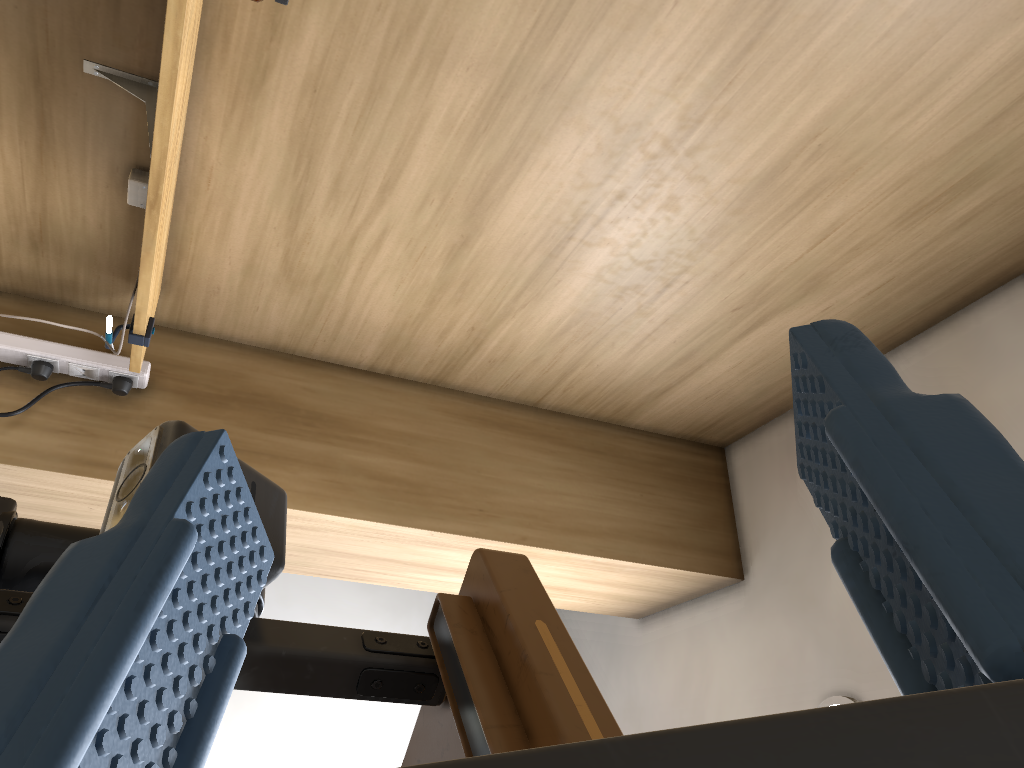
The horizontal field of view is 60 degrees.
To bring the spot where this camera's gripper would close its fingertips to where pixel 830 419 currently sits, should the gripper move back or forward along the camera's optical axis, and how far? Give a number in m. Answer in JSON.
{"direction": "back", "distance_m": 0.035}

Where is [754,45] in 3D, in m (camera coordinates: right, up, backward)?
(0.292, 0.408, -1.063)

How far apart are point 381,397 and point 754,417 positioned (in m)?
0.834

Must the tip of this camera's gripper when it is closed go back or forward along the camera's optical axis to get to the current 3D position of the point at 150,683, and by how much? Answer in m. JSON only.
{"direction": "back", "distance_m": 0.040}

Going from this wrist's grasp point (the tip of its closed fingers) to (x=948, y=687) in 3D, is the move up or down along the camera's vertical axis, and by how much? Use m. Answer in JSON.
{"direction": "down", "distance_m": 0.022}

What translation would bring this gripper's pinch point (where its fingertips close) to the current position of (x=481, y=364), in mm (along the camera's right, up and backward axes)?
(-63, 51, -1649)

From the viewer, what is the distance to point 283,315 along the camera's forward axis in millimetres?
1653

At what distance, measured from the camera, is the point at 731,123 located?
1.180 metres

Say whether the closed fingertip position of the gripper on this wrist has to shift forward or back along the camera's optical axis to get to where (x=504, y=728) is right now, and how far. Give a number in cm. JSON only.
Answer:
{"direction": "forward", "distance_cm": 23.3}

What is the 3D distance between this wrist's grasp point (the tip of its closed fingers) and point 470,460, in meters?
1.689

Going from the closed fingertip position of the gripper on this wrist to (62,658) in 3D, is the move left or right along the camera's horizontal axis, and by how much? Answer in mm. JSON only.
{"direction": "left", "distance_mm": 53}

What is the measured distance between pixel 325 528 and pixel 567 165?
0.872 meters

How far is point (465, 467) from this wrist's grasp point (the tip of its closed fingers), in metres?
1.678

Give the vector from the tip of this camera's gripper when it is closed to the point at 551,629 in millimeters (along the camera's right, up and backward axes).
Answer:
(19, -109, -279)

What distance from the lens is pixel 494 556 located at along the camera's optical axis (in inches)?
19.18

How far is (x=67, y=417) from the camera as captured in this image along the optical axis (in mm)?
1541

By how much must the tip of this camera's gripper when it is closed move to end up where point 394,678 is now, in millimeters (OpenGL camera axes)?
(-64, -147, -321)

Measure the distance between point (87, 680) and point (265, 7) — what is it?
1.076 meters

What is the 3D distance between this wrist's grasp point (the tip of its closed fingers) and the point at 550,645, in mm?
288

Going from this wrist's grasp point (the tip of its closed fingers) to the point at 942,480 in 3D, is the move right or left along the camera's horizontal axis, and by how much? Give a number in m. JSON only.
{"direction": "right", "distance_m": 0.048}
